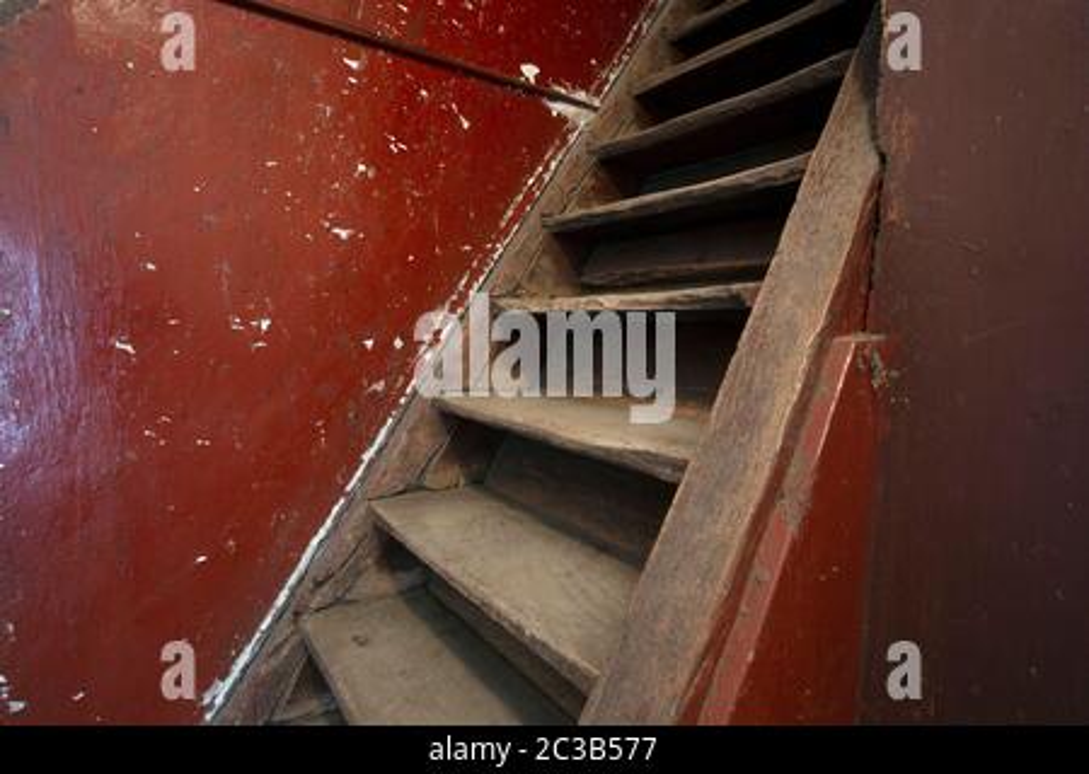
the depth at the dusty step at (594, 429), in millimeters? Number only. 1680
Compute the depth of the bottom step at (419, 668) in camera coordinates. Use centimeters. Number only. 168.4
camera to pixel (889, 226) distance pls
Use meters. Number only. 1.312
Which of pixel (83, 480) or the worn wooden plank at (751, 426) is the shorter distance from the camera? worn wooden plank at (751, 426)
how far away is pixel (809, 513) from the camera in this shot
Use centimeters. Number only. 119.9
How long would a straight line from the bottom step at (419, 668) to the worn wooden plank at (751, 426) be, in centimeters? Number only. 99.5
